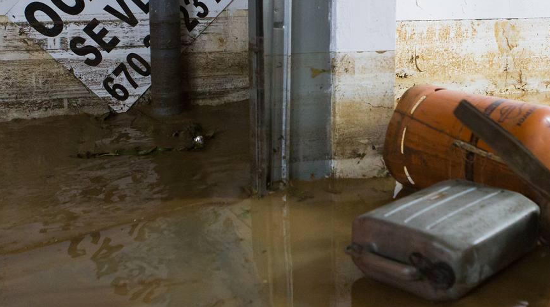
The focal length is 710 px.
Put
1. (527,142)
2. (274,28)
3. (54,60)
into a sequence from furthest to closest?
(54,60) → (274,28) → (527,142)

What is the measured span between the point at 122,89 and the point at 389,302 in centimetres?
384

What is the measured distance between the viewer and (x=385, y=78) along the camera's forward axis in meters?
4.11

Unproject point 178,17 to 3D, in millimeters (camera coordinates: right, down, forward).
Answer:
(-769, -1086, 5727)

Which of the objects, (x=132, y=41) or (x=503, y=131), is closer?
(x=503, y=131)

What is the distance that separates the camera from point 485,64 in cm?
603

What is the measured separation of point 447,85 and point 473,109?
11.9ft

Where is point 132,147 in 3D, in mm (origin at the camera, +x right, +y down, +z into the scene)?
(-972, -47, 4979)

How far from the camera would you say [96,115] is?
5.85m

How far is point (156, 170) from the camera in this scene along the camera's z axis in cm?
444

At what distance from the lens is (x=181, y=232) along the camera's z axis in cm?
344

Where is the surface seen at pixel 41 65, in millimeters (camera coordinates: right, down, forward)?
(-1819, -691, 5701)

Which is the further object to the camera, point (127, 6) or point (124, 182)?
point (127, 6)

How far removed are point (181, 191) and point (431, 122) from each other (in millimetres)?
1434

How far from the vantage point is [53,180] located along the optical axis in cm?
427

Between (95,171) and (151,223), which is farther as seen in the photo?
(95,171)

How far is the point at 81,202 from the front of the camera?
3883mm

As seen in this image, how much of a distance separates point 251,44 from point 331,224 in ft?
3.55

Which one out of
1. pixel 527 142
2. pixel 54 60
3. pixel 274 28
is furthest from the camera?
pixel 54 60

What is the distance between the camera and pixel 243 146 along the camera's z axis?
4.95m

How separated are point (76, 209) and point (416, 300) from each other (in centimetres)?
192

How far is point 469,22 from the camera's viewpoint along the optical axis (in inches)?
230

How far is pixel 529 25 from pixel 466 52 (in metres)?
0.72
